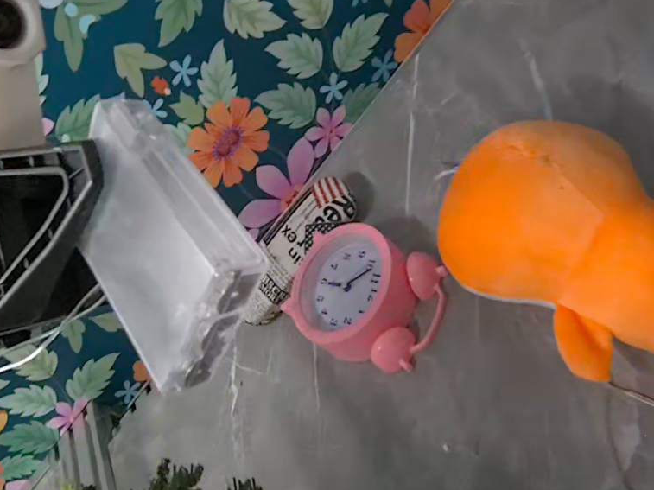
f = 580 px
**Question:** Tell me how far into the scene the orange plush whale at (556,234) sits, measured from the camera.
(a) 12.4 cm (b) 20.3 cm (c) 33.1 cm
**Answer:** (c)

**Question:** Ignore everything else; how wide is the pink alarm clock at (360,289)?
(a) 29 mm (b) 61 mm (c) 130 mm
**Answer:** (c)

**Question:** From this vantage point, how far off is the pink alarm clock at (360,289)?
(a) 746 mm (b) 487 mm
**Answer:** (b)

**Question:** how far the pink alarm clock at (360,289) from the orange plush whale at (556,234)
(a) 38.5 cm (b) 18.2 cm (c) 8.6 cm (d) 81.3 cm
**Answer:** (b)

